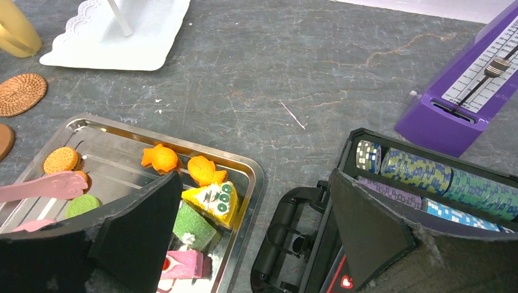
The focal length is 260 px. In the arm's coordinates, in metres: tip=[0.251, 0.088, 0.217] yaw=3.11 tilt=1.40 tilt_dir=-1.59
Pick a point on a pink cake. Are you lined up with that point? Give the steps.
Pink cake: pixel (184, 262)
Going straight down, the gripper lands at: (266, 238)
Gap right in the picture: about -0.092 m
Gap up in the picture: about -0.026 m
Picture right, in the arm's axes = (cos(yaw), sin(yaw)) = (cos(3.11), sin(3.11)) = (-1.000, 0.032)
Picture up, in the arm's axes = (-sin(yaw), cos(yaw)) = (-0.032, -1.000)
Move = gap right * picture right + gap up * picture up = -0.092 * (-1.000, 0.032) + (-0.026) * (-0.032, -1.000) = (0.093, 0.023) m
Goal = tip + move = (0.251, 0.088) + (0.093, 0.023) = (0.344, 0.111) m
Length of the move = sqrt(0.093^2 + 0.023^2) = 0.096 m
Lined up (within 0.02 m)? 0.096 >= 0.02, so no
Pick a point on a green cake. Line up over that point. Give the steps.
Green cake: pixel (191, 224)
Going straight down, the gripper lands at: (266, 238)
Gap right in the picture: about -0.084 m
Gap up in the picture: about 0.013 m
Picture right, in the arm's axes = (cos(yaw), sin(yaw)) = (cos(3.11), sin(3.11)) = (-1.000, 0.032)
Picture up, in the arm's axes = (-sin(yaw), cos(yaw)) = (-0.032, -1.000)
Move = gap right * picture right + gap up * picture up = -0.084 * (-1.000, 0.032) + 0.013 * (-0.032, -1.000) = (0.084, -0.016) m
Goal = tip + move = (0.251, 0.088) + (0.084, -0.016) = (0.335, 0.072) m
Length of the move = sqrt(0.084^2 + (-0.016)^2) = 0.086 m
Already lined up (within 0.02 m)? 0.086 >= 0.02, so no
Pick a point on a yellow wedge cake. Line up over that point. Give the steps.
Yellow wedge cake: pixel (212, 198)
Going straight down, the gripper lands at: (266, 238)
Gap right in the picture: about -0.063 m
Gap up in the picture: about 0.045 m
Picture right, in the arm's axes = (cos(yaw), sin(yaw)) = (cos(3.11), sin(3.11)) = (-1.000, 0.032)
Picture up, in the arm's axes = (-sin(yaw), cos(yaw)) = (-0.032, -1.000)
Move = gap right * picture right + gap up * picture up = -0.063 * (-1.000, 0.032) + 0.045 * (-0.032, -1.000) = (0.062, -0.047) m
Goal = tip + move = (0.251, 0.088) + (0.062, -0.047) = (0.313, 0.041) m
Length of the move = sqrt(0.062^2 + (-0.047)^2) = 0.078 m
Already lined up (within 0.02 m)? 0.078 >= 0.02, so no
